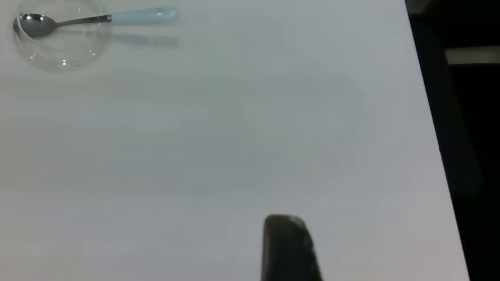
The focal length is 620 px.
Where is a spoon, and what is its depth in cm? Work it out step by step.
Pixel: (38, 25)
Opposite edges: (13, 26), (174, 19)
Apparent size = √((174 - 13)² + (26 - 19)²) = 161 px
Actual size ≈ 14.5 cm
Depth = focal length · actual size / apparent size = 620 · 14.5 / 161 = 55.8 cm
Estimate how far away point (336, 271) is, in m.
0.464
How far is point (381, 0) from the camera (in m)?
0.598
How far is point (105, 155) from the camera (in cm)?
49.8
